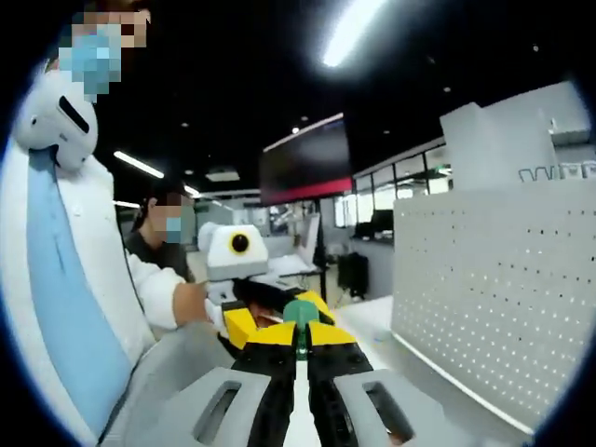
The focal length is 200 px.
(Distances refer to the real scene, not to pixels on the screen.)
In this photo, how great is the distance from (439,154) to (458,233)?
3.789 meters

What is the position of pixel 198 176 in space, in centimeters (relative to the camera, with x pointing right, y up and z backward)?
(-276.7, 147.3, -466.9)

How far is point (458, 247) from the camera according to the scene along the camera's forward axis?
0.878ft

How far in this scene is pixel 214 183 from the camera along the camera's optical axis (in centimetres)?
509.1

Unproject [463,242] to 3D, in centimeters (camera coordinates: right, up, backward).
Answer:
(27.9, -2.0, -25.6)

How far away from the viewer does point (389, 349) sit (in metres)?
0.397

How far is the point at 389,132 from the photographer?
300.7 centimetres

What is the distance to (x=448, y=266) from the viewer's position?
0.292 m

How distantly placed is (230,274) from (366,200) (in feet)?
18.646

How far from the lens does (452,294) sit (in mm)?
277

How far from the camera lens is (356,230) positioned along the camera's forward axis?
2.995m

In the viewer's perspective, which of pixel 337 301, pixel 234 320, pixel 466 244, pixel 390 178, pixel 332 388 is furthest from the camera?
pixel 390 178

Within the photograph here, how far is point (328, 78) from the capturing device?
69.74 inches

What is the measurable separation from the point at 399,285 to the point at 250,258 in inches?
15.71

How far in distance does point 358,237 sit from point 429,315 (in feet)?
8.747

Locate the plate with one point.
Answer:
(484,308)

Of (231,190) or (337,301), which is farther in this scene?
(231,190)

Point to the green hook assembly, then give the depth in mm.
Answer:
(299, 313), 123 mm

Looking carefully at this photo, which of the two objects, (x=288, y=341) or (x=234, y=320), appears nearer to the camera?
(x=288, y=341)
